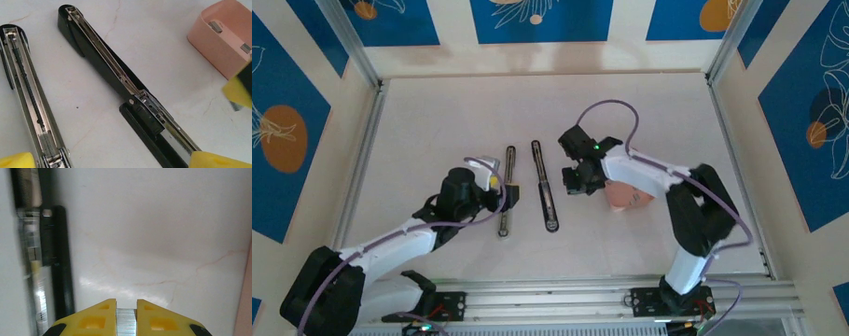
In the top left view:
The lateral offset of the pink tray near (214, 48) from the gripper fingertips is 5.8 inches to the right.
